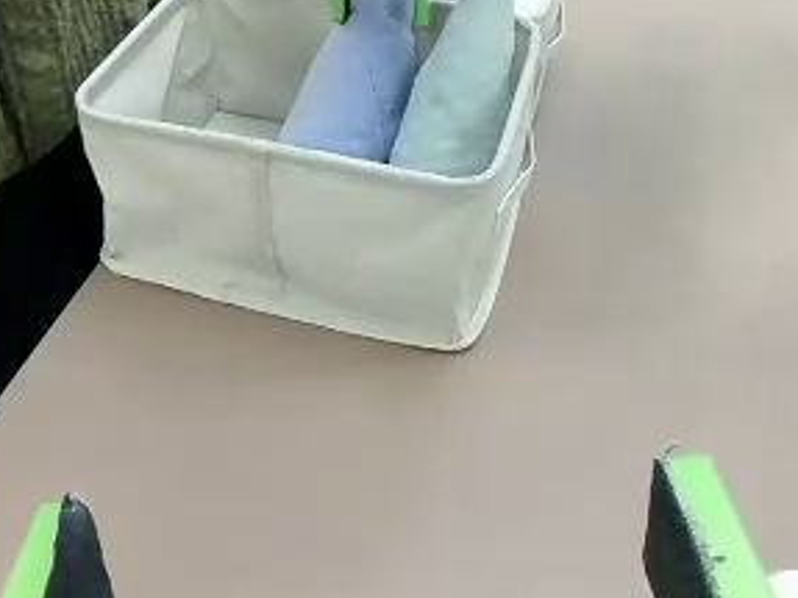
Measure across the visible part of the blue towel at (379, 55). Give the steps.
True size ≈ 6.8 cm
Edges: (325, 36), (416, 68)
Size in pixels = sqrt((416 - 325)^2 + (68 - 36)^2) = 96 px
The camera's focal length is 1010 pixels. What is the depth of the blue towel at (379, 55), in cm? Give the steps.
Depth = focal length * true size / size in pixels = 1010 * 6.8 / 96 = 71.5 cm
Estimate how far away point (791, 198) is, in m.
0.769
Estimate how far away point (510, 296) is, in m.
0.694
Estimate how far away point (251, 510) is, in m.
0.569
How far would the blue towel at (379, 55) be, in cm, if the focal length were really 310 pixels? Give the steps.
Depth = focal length * true size / size in pixels = 310 * 6.8 / 96 = 22.0 cm
